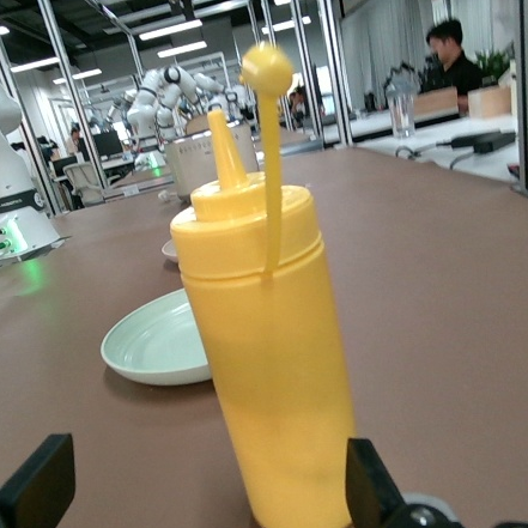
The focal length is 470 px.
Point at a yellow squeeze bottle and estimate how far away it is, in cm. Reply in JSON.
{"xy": [248, 240], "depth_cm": 16.9}
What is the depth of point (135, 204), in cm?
157.6
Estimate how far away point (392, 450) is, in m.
0.265
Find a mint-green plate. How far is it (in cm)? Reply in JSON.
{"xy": [152, 347], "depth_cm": 46.0}
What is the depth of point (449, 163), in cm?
101.8
